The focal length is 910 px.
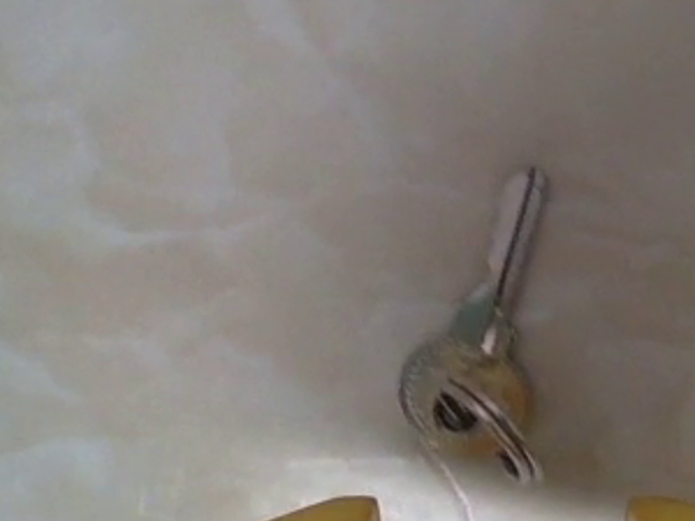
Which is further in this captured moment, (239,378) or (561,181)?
(239,378)

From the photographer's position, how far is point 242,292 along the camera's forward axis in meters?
0.12

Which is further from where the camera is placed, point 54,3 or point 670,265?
point 54,3

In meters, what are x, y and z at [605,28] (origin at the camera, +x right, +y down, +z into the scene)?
(0.028, -0.025, 0.094)

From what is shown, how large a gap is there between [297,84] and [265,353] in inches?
1.32

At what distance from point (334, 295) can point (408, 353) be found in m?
0.01

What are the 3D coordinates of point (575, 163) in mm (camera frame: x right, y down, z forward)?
(25, -11, 98)

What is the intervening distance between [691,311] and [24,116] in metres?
0.09

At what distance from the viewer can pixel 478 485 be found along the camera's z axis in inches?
4.33

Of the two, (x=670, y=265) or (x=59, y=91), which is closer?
(x=670, y=265)

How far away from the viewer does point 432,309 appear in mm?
108

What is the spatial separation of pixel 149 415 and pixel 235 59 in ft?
0.16

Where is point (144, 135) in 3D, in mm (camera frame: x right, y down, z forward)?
(-25, -16, 117)

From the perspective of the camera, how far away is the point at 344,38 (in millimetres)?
105

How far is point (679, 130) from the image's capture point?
9.3cm

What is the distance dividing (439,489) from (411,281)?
26mm

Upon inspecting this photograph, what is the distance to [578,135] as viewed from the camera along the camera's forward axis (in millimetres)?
97

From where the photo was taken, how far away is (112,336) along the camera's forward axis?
0.12 metres

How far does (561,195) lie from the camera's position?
0.10 meters

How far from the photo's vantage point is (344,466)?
116 millimetres
